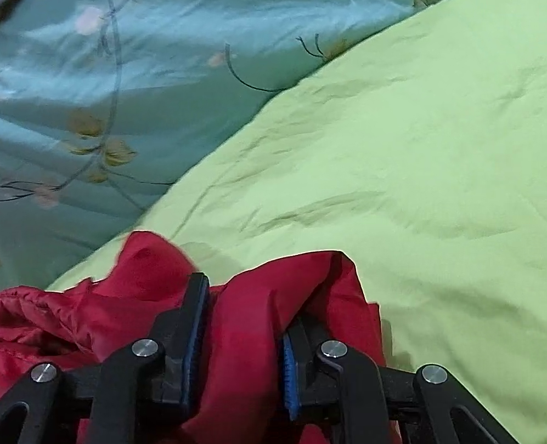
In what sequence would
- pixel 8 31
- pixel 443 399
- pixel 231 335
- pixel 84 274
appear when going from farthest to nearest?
pixel 84 274, pixel 8 31, pixel 231 335, pixel 443 399

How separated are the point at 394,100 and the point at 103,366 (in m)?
0.26

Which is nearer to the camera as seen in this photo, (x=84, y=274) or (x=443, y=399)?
(x=443, y=399)

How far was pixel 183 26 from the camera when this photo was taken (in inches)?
10.38

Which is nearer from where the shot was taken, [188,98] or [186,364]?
[186,364]

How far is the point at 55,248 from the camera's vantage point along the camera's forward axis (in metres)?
0.36

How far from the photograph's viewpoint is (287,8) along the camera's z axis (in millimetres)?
273

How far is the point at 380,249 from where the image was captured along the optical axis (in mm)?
197

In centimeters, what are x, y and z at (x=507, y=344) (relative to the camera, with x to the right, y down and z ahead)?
(11.4, 6.1, 12.7)

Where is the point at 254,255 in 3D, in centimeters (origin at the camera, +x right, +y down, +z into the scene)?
(-1.4, 2.5, 25.5)

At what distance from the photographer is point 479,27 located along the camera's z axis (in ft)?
0.76

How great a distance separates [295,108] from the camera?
0.963 ft

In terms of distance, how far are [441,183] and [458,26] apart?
181 mm

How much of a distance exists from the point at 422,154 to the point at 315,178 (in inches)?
3.28

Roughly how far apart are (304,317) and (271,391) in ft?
0.09

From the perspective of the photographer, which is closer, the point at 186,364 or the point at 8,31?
the point at 186,364

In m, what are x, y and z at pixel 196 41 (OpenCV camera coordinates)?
(-0.067, -0.164, 0.271)

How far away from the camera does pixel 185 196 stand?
32.6cm

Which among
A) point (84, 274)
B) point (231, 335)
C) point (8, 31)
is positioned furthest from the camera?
point (84, 274)

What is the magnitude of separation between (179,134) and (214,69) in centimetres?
7.3

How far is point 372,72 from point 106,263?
34.4cm

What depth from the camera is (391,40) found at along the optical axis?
11.00 inches

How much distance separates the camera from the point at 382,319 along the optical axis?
6.98 inches
